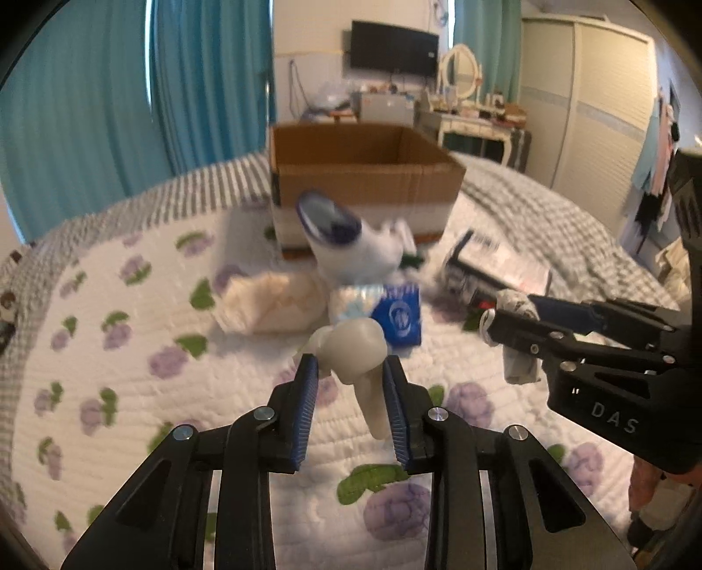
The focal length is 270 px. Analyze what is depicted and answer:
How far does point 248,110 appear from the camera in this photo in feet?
5.346

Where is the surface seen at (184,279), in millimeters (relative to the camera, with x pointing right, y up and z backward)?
(-191, 16, -272)

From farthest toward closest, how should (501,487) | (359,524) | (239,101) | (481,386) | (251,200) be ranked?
(239,101)
(251,200)
(481,386)
(359,524)
(501,487)

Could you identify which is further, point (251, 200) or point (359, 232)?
point (251, 200)

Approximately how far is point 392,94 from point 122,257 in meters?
1.852

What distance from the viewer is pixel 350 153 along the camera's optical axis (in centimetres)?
39.7

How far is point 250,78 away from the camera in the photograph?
1461mm

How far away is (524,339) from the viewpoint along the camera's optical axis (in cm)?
10.4

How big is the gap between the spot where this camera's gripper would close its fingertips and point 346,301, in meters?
0.067

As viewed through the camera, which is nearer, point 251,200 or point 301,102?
point 251,200

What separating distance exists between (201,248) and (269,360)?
197 mm

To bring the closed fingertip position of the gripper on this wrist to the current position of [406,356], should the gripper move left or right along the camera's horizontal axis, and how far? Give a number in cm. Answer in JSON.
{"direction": "right", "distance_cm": 4.7}

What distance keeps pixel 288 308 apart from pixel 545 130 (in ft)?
8.656

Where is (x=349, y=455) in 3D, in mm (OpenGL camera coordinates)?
(0, -107, -156)

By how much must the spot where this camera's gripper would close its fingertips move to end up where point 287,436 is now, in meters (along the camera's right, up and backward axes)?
(-0.018, -0.009, 0.059)

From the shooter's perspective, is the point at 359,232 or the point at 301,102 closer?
the point at 359,232

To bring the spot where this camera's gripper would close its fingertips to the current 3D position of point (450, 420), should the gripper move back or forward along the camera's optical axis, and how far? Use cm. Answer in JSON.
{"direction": "back", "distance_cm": 5.6}

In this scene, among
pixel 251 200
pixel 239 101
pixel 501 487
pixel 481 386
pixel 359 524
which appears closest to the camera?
pixel 501 487

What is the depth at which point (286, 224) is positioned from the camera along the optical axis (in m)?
0.252

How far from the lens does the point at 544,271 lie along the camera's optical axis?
8.76 inches

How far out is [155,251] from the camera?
313 mm

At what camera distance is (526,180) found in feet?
1.546

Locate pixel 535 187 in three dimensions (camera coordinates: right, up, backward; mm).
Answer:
(407, 229, -451)

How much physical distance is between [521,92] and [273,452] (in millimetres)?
2964

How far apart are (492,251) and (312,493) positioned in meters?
0.259

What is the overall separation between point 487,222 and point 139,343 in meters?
0.469

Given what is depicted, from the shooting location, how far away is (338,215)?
0.161 m
